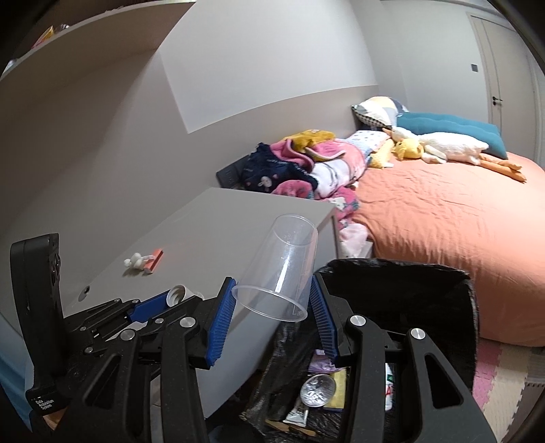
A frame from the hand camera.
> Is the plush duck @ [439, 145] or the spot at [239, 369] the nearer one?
the spot at [239, 369]
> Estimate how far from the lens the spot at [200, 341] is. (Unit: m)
0.07 metres
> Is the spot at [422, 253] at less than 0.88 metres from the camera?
yes
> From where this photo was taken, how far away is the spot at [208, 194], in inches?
27 inches
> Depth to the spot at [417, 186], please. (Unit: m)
0.86 metres
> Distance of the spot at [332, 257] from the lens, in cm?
47 centimetres
